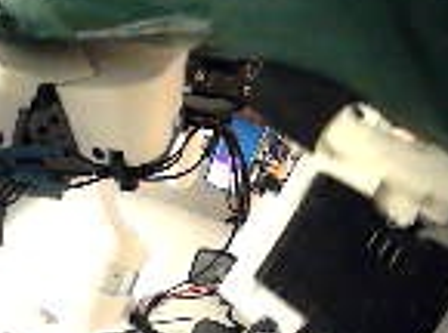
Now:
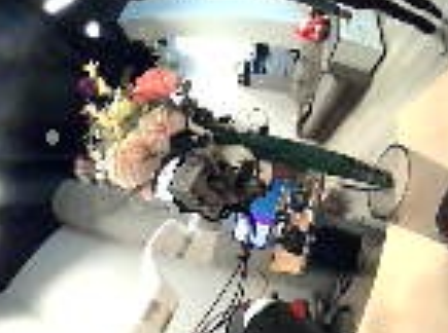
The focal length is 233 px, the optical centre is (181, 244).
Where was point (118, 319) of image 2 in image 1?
[83, 255]
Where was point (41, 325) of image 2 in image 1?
[3, 262]
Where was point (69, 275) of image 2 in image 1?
[32, 210]
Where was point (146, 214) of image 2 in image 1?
hidden
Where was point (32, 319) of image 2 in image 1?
out of view
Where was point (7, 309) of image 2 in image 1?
out of view
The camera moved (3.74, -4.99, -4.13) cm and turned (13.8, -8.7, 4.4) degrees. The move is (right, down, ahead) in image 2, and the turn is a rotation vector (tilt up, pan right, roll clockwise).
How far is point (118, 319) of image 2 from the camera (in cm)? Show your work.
Match in image 1: (83, 255)
Lens distortion: small
With the camera's turn undone = (83, 255) rotated by (-13.8, 8.7, -4.4) degrees = (122, 317)
Shift in x = 122 - 118 = 4 px, too small to triangulate
Depth ≈ 220.3 cm
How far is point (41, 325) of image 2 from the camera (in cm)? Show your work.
Match in image 1: (3, 262)
Lens distortion: too large to triangulate
Depth ≈ 204.4 cm
